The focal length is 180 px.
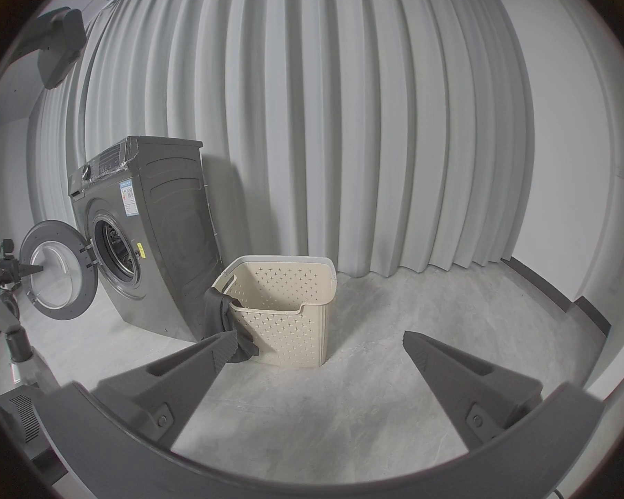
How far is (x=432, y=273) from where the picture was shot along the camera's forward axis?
3.669 feet

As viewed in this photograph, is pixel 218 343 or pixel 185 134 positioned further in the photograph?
pixel 185 134

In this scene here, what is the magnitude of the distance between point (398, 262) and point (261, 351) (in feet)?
3.155

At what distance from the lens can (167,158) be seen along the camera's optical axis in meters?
0.487

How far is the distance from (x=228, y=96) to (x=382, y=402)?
1.487 meters

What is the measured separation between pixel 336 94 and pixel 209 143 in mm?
687

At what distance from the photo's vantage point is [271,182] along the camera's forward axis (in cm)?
93.1

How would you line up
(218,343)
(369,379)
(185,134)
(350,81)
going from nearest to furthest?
(218,343) → (369,379) → (350,81) → (185,134)

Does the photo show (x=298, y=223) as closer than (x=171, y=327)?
No

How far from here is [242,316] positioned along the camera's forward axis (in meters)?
0.490

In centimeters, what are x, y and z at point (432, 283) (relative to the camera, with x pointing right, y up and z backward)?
(79.0, -22.8, -102.9)

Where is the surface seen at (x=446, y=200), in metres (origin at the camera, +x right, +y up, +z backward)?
(0.816, 0.295, -0.903)

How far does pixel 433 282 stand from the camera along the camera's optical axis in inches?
40.49

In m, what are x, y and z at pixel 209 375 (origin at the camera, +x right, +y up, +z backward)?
(-0.051, -0.063, -0.071)

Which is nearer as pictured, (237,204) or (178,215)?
(178,215)

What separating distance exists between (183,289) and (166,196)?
1.175 feet

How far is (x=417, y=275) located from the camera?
1119mm

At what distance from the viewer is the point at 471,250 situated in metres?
1.015

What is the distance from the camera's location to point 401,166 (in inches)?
31.76

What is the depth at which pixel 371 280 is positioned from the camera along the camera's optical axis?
111.4 centimetres

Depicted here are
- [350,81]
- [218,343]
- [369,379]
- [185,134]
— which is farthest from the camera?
[185,134]

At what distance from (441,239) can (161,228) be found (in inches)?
57.95

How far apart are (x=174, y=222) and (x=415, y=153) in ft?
3.888
